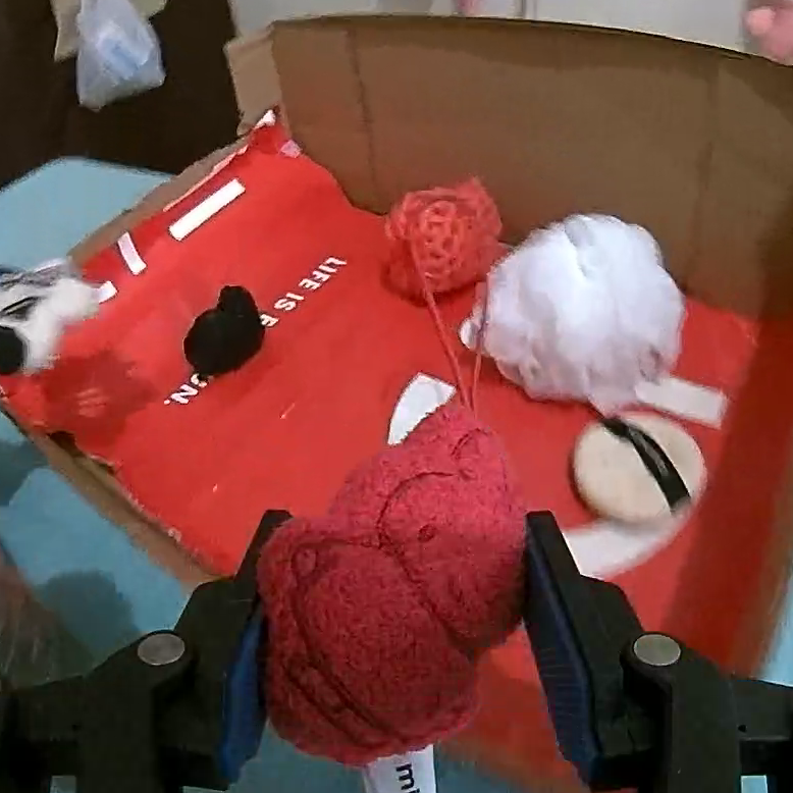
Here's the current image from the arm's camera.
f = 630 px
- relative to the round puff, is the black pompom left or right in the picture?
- Left.
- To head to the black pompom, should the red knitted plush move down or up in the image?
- Up.
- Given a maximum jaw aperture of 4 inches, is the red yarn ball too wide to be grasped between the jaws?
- No.
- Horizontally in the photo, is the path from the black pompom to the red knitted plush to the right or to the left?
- Right.
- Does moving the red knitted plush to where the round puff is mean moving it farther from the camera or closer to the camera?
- Farther.
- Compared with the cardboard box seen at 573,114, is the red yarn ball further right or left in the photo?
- Left.
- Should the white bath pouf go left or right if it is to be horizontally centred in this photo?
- Left.
